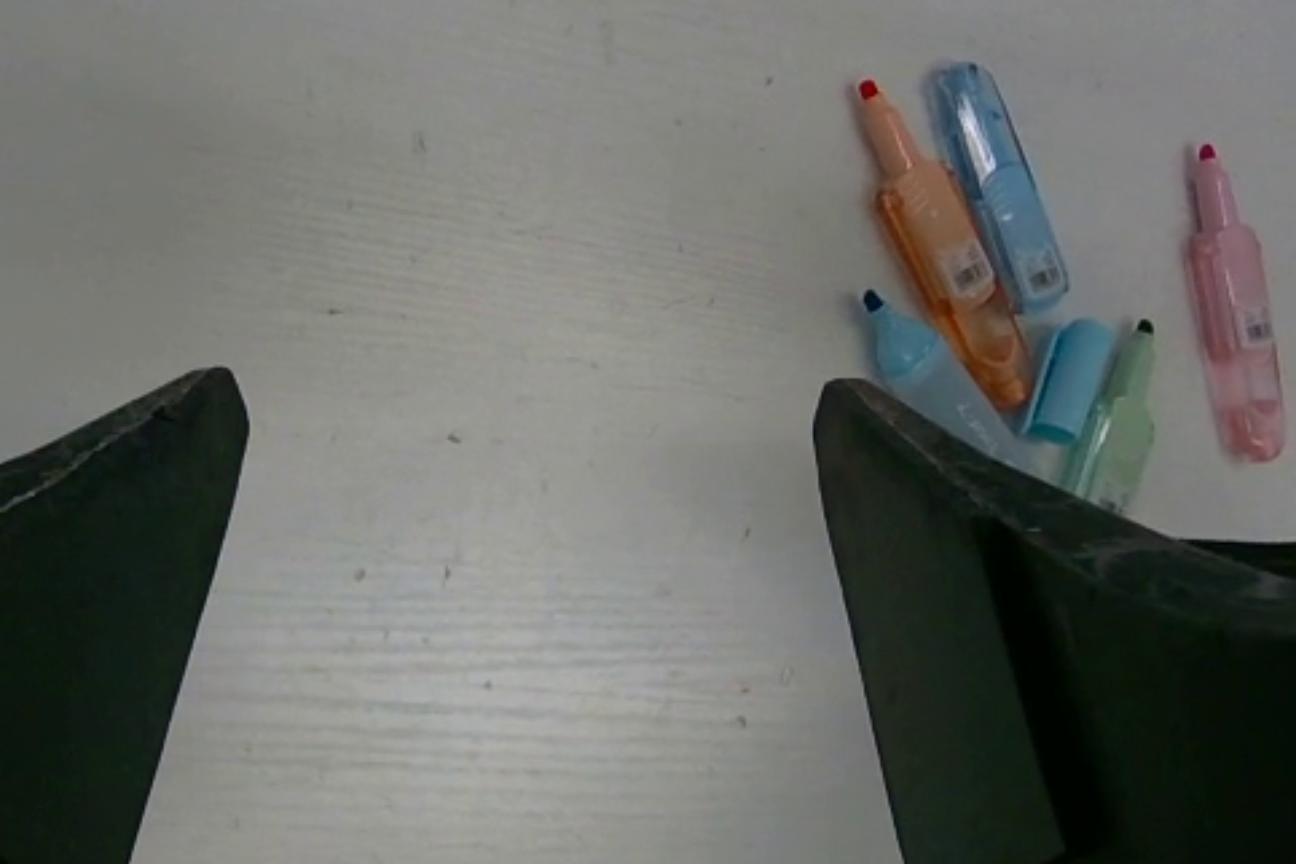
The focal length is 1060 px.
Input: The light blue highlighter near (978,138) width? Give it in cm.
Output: 2.3 cm
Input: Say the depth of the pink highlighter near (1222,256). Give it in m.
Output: 0.373 m
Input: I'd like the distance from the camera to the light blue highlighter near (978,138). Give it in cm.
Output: 34.0 cm
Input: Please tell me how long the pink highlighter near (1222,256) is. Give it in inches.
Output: 4.5 in
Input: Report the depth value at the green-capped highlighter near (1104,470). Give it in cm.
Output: 35.4 cm
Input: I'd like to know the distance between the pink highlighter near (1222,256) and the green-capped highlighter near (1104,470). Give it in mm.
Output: 92 mm
